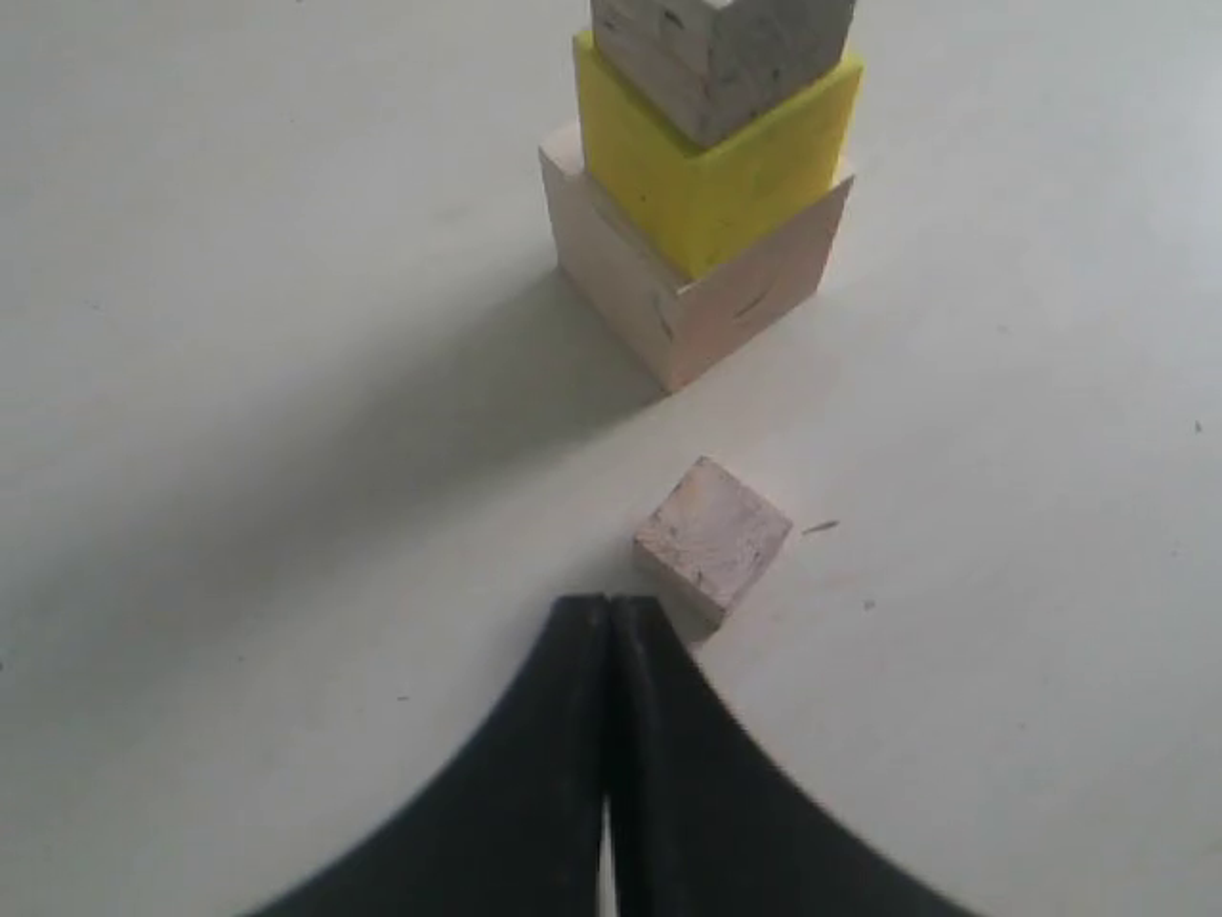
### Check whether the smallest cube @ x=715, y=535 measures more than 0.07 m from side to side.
nope

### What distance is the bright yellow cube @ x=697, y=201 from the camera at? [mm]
269 mm

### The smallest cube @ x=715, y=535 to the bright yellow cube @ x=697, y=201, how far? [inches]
4.4 in

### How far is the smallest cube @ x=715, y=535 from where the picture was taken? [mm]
313 mm

